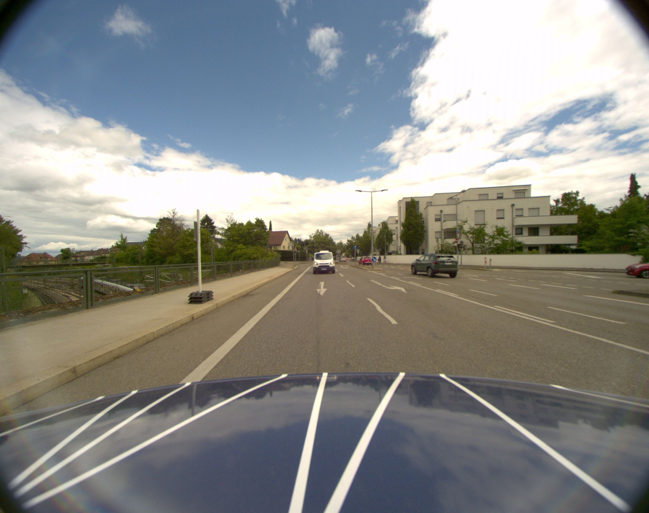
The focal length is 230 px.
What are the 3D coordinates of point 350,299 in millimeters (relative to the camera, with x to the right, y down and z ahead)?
(954, 1556, 8679)

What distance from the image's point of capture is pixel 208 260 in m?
48.4

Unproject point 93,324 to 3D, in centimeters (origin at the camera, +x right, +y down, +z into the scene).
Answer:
(-559, 156, 547)

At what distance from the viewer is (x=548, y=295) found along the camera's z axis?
9260mm

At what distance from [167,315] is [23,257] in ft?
259

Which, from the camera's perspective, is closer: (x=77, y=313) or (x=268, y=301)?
(x=77, y=313)

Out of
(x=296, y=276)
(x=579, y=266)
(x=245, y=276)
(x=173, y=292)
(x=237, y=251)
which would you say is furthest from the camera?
(x=237, y=251)

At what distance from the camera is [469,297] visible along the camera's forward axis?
28.6ft

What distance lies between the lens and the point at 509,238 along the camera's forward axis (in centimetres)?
3455

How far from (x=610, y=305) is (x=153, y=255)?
91018 mm

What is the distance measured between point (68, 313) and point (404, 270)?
952 inches

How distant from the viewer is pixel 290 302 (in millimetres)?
8633

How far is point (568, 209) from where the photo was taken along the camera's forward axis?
2824 inches

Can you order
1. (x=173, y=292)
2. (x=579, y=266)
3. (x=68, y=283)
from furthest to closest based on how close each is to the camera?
(x=579, y=266), (x=173, y=292), (x=68, y=283)

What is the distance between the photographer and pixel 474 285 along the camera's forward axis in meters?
12.5

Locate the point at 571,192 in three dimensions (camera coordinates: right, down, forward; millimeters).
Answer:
(80609, -21921, 74829)

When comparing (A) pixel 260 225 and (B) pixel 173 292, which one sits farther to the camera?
(A) pixel 260 225

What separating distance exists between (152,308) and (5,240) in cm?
6440

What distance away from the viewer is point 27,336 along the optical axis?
459 cm

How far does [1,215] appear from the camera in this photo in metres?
50.1

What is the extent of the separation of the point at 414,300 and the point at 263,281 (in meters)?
9.57

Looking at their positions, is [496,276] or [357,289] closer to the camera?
[357,289]

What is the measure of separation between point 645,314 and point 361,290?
8430 mm
